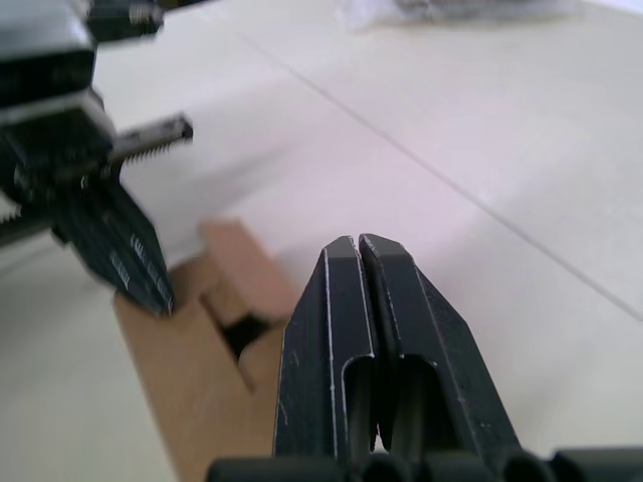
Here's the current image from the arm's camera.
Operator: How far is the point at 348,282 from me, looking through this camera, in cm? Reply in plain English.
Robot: About 7.1 centimeters.
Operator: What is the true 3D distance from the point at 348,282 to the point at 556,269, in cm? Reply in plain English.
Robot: Roughly 23.0 centimeters.
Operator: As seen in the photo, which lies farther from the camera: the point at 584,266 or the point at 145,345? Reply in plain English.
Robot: It would be the point at 584,266.
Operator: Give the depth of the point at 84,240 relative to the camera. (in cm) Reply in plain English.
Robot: About 16.8 centimeters.
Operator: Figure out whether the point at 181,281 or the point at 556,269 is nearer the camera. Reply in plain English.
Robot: Should be the point at 181,281.
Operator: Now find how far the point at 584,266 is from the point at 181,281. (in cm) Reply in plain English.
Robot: 24.3 centimeters
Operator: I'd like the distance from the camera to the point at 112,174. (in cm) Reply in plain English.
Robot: The depth is 19.1 centimeters.
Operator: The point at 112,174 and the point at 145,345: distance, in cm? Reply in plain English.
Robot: My estimate is 8.5 centimeters.
